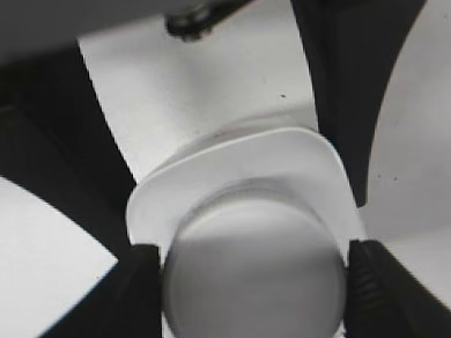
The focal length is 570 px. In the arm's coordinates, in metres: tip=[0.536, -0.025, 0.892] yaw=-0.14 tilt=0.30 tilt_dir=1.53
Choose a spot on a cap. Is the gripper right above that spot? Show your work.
Cap: pixel (251, 305)
Spot straight below the gripper: (256, 286)
Gap right in the picture ~ -0.001 m
Gap up in the picture ~ -0.003 m
Picture right, in the arm's axes = (cos(yaw), sin(yaw)) = (cos(-0.14), sin(-0.14)) = (0.990, -0.140)
Picture up, in the arm's axes = (-sin(yaw), cos(yaw)) = (0.140, 0.990)
Move = gap right * picture right + gap up * picture up = -0.001 * (0.990, -0.140) + (-0.003) * (0.140, 0.990) = (-0.001, -0.003) m
Target = tip + move = (0.536, -0.025) + (-0.001, -0.003) = (0.535, -0.028) m
Distance to move = sqrt((-0.001)**2 + (-0.003)**2) = 0.003 m
Lined up (within 0.02 m)? 0.003 < 0.02, so yes
